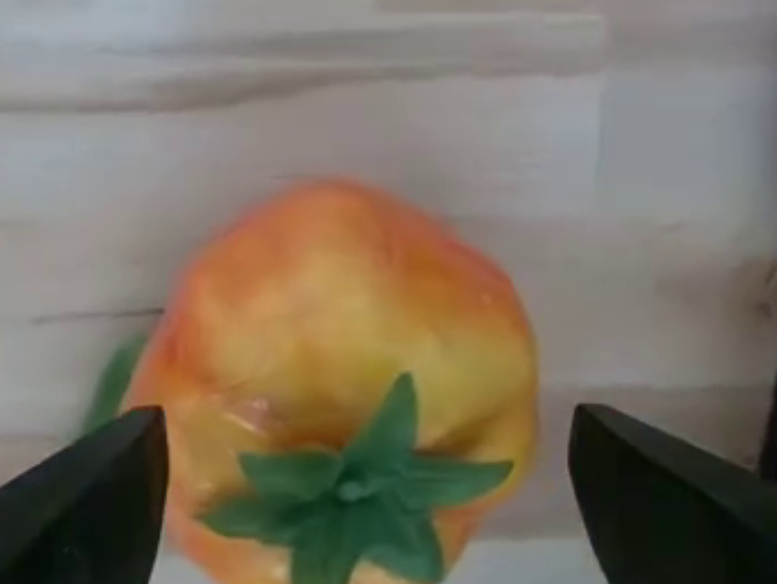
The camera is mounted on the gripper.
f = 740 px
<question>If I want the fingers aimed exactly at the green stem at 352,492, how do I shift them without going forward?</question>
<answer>3 mm left and 9 mm down</answer>
